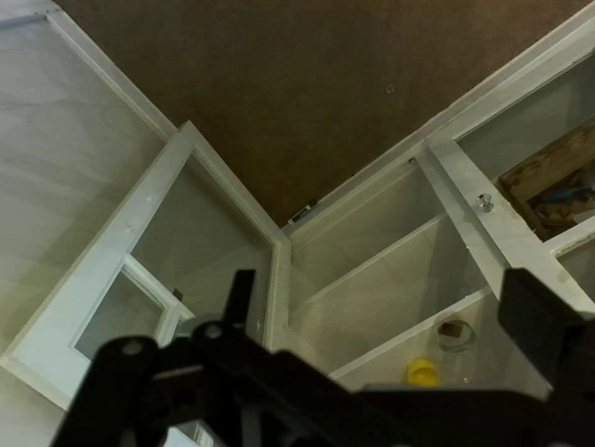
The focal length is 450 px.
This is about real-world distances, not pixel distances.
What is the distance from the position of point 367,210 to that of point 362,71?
0.40 m

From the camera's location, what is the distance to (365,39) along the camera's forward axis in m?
1.20

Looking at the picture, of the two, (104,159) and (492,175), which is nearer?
(104,159)

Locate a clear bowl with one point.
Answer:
(455, 335)

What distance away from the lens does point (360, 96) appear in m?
1.28

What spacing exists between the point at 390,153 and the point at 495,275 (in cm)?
66.7

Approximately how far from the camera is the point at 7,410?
19.50 inches

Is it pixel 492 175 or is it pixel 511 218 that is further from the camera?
pixel 492 175

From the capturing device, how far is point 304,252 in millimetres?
1416

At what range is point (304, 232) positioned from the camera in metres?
1.45

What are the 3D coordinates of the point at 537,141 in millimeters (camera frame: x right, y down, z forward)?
(595, -202, 1131)

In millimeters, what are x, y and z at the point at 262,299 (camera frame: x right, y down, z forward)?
(-88, 190, 1137)

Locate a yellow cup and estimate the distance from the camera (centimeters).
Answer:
(421, 372), 84.4 centimeters

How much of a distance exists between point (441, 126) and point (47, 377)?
3.738 feet

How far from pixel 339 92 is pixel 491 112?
0.40 metres

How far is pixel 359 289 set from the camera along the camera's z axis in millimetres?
1138

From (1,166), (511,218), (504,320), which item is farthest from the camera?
(511,218)

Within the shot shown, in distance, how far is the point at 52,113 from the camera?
904 mm

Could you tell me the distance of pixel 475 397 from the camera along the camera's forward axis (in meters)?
0.09
